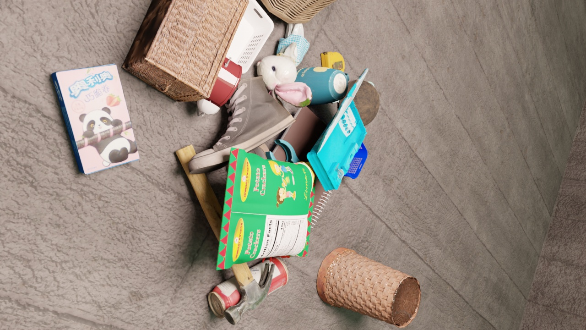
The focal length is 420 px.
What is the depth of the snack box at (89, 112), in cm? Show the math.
Edges: (83, 68), (109, 167)
Real size parallel to the image plane ≈ 15.7 cm
Size in the image = √((109 − 83)² + (167 − 68)²) = 102 px
Distance from the camera = focal length × real size / size in the image = 420 × 15.7 / 102 = 64.6 cm
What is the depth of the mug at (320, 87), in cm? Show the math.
Edges: (295, 79), (349, 79)
Real size parallel to the image plane ≈ 11.9 cm
Size in the image = 349 − 295 = 54 px
Distance from the camera = focal length × real size / size in the image = 420 × 11.9 / 54 = 92.6 cm
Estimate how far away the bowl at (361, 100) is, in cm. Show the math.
Edges: (353, 80), (372, 121)
Real size parallel to the image plane ≈ 11.2 cm
Size in the image = √((372 − 353)² + (121 − 80)²) = 45 px
Distance from the camera = focal length × real size / size in the image = 420 × 11.2 / 45 = 104.5 cm
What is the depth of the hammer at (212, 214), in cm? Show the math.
Edges: (189, 145), (241, 318)
Real size parallel to the image plane ≈ 33.7 cm
Size in the image = √((241 − 189)² + (318 − 145)²) = 181 px
Distance from the camera = focal length × real size / size in the image = 420 × 33.7 / 181 = 78.2 cm
